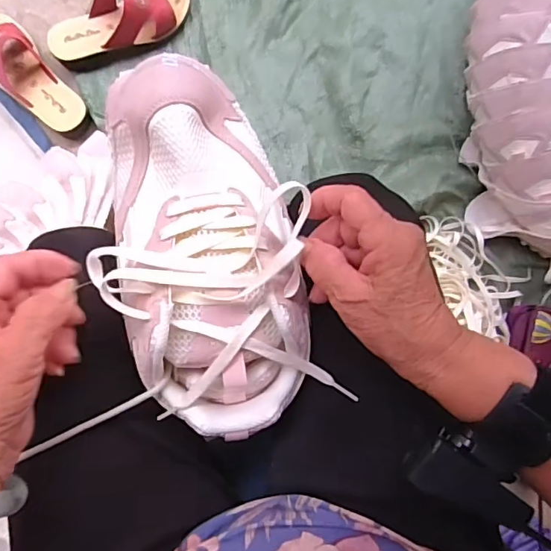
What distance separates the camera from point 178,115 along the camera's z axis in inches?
12.21

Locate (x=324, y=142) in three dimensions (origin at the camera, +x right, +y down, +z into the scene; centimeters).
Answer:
(7.5, -20.4, 78.0)

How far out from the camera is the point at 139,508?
13.19 inches

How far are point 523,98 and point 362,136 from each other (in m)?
0.218

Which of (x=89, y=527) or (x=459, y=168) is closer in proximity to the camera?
(x=89, y=527)

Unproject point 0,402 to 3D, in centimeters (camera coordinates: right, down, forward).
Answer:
(-13.6, 6.3, 24.6)

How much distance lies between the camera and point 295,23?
802 mm

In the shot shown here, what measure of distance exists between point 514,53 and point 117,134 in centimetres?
58.0

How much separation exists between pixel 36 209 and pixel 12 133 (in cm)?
23.7

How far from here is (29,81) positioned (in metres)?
0.763

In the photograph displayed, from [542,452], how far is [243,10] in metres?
0.765

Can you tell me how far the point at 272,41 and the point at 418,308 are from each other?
662mm

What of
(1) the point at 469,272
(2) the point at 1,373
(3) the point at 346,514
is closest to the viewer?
(2) the point at 1,373

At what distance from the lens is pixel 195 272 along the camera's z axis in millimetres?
308

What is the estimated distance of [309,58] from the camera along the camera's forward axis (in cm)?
80.4

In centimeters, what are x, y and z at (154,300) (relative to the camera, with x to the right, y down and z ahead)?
(-7.3, 1.5, 30.1)

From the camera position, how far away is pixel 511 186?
2.294 feet

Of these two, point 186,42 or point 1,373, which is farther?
point 186,42

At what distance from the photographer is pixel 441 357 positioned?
0.273 metres

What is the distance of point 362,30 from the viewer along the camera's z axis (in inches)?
31.16

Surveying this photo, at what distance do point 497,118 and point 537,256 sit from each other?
0.712ft

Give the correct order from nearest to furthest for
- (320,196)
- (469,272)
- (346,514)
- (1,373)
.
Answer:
(1,373) → (320,196) → (346,514) → (469,272)

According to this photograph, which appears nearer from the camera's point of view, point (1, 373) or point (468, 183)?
point (1, 373)
